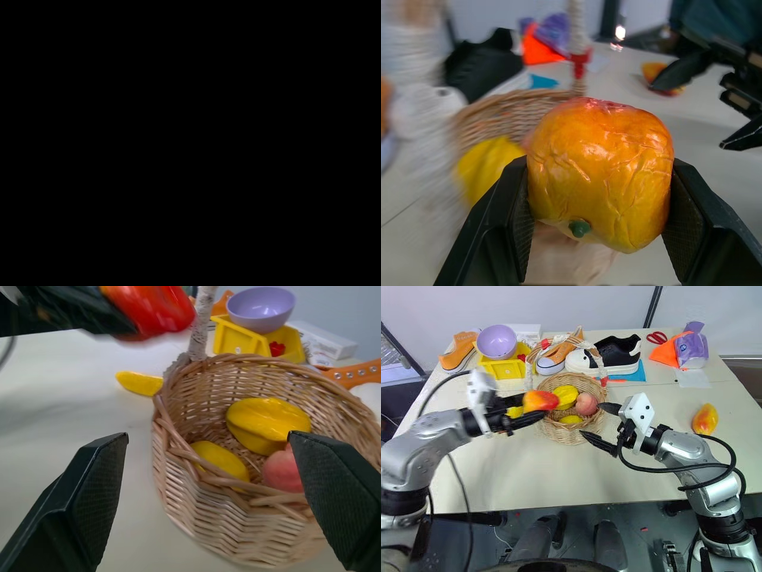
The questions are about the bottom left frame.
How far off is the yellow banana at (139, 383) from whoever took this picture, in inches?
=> 14 inches
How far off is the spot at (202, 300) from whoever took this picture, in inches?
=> 8 inches
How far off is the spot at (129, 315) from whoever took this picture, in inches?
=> 5 inches
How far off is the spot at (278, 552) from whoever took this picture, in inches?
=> 7 inches
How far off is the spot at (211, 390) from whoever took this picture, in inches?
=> 11 inches
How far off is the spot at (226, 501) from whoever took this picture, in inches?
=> 6 inches
